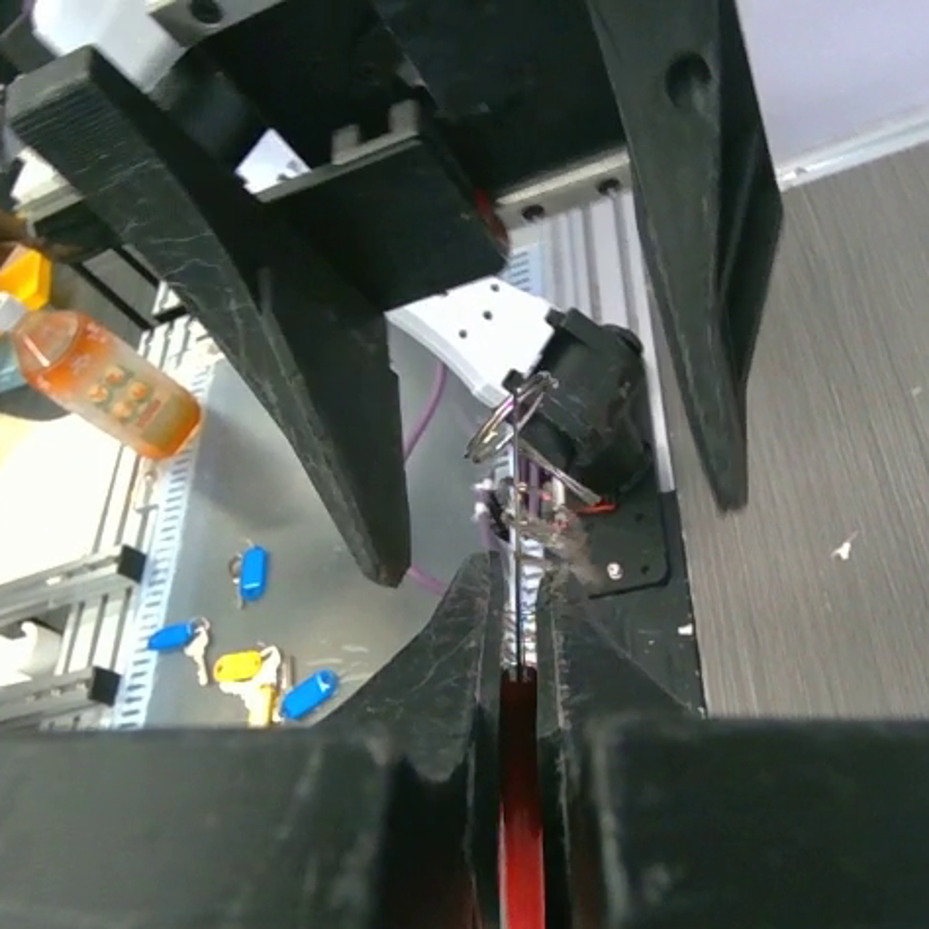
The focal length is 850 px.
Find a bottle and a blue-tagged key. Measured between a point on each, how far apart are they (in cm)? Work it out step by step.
Bottle: pixel (87, 371), depth ≈ 73.4 cm
Blue-tagged key: pixel (318, 686), depth ≈ 63.0 cm
Gap across the image ≈ 33.8 cm
Depth gap = 73.4 − 63.0 = 10.4 cm
Total distance = √(gap across the image² + depth gap²) = √(33.8² + 10.4²) = 35.4 cm
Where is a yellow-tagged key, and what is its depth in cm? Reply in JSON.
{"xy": [238, 665], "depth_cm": 67.2}
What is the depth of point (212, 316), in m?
0.176
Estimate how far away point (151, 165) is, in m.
0.158
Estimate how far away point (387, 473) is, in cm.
20.4
